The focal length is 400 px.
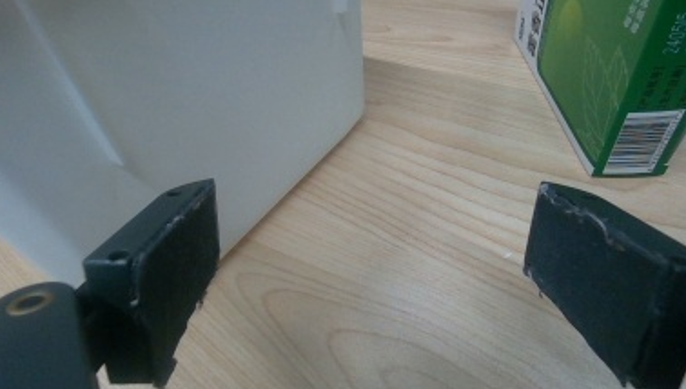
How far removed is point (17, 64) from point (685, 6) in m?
0.181

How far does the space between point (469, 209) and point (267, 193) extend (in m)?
0.085

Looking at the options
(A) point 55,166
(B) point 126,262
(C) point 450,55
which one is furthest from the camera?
(C) point 450,55

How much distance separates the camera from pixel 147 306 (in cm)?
6.4

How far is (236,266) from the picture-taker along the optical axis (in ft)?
0.516

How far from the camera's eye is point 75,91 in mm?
88

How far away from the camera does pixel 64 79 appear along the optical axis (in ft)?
0.280

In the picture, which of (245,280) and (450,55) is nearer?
(245,280)

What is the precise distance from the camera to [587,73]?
171 millimetres

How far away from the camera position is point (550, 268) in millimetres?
89

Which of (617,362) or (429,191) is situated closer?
(617,362)

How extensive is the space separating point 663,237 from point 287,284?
11.4 centimetres

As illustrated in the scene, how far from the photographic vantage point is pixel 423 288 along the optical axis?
0.470ft

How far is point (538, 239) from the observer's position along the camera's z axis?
0.093 m

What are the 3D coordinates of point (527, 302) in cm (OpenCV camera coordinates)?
(6.3, 3.7, 13.6)

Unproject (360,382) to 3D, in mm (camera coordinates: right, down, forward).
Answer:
(5, 58, 122)

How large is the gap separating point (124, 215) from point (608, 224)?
11.8 cm

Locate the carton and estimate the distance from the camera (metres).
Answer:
(627, 57), 0.142 metres
